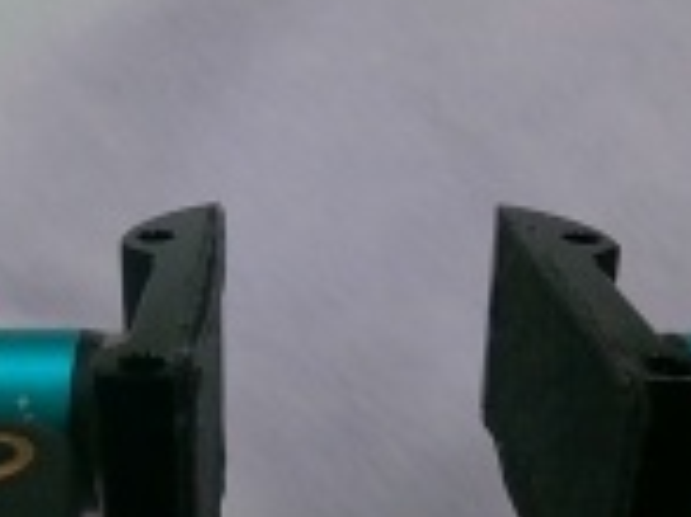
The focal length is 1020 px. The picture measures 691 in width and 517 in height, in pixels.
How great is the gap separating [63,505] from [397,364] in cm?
11.0

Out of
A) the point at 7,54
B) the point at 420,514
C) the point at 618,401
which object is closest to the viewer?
the point at 618,401

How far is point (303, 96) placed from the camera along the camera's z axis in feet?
0.671

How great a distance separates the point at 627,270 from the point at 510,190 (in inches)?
1.01

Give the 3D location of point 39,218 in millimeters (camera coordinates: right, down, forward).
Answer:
(-56, -7, 183)

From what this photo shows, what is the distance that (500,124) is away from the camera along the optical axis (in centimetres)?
20.3

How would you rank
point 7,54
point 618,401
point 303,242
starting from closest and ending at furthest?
point 618,401, point 303,242, point 7,54

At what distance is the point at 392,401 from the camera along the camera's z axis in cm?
16.8

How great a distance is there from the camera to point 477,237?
18.7 centimetres

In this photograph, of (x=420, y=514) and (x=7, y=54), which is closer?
(x=420, y=514)

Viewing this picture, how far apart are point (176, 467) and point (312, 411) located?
0.092 meters

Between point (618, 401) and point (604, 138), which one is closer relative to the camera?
point (618, 401)

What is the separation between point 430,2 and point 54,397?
163mm

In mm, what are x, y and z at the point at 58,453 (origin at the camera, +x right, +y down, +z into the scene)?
(-20, 14, 70)

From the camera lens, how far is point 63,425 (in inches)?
3.09

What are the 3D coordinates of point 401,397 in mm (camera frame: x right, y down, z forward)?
(9, 23, 168)

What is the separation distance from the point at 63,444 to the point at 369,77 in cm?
14.8

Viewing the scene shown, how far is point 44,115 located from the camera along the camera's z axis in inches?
7.74

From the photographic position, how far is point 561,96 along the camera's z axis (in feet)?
0.686

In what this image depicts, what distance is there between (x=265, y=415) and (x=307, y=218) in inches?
1.59

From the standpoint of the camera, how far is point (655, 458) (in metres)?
0.077

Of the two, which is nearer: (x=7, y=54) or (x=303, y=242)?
(x=303, y=242)

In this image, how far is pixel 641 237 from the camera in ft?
0.627
